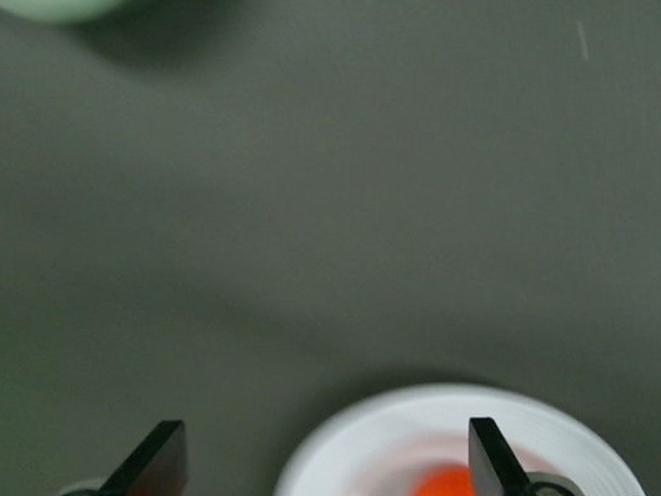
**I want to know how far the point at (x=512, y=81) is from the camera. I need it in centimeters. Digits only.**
24.7

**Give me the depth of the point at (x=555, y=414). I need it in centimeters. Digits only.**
25.0

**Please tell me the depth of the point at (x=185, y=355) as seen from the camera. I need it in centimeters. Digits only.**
31.5

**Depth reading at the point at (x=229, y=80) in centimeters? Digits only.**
27.3

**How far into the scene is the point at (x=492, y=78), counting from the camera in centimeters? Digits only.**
24.8

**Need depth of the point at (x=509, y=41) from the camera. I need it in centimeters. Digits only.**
24.4

